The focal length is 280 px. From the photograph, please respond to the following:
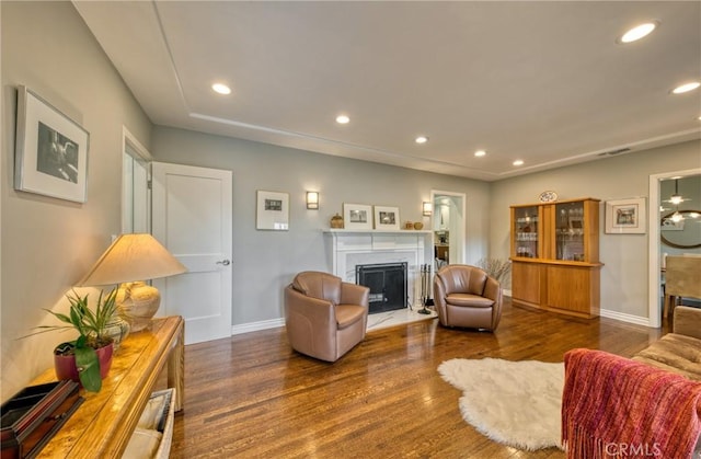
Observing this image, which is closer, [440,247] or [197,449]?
[197,449]

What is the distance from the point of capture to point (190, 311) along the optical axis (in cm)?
331

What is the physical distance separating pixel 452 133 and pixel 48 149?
11.8 ft

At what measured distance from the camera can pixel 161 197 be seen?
10.4 ft

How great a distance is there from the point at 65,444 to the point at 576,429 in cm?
201

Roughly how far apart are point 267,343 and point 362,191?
105 inches

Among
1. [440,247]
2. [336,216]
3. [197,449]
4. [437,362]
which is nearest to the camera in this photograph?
[197,449]

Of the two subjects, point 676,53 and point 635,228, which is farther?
point 635,228

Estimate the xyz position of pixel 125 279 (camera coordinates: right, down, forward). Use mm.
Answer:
(-1183, 265, 1480)

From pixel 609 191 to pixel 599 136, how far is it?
1.41 meters

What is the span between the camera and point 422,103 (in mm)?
2758

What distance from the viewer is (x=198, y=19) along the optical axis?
1689 mm

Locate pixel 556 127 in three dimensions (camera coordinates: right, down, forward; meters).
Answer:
(2.45, -1.21, 3.34)

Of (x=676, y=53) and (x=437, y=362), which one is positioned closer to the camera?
(x=676, y=53)

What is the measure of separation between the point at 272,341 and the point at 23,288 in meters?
2.55

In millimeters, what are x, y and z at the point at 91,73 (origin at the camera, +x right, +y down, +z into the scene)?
(-1592, -956, 1731)

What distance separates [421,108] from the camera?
2877mm

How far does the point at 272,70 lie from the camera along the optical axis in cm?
221

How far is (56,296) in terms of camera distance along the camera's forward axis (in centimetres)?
134

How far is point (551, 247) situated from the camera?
4.87 m

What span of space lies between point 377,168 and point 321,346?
312 centimetres

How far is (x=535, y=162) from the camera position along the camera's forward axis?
4887 millimetres

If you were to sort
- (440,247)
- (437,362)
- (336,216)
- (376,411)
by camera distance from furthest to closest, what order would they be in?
(440,247)
(336,216)
(437,362)
(376,411)
